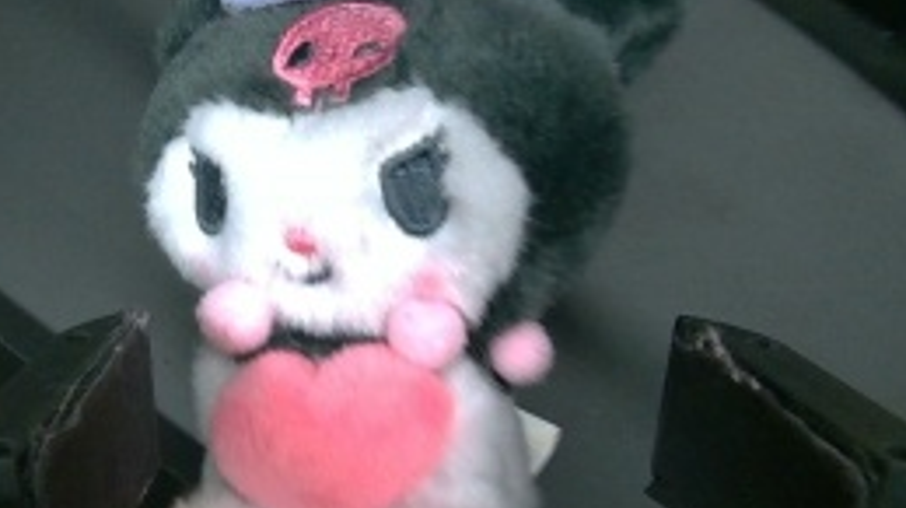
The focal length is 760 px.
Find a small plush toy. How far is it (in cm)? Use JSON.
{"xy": [386, 162], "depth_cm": 10.0}
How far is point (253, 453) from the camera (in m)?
0.099
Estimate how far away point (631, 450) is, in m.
0.144
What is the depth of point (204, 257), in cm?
10.4
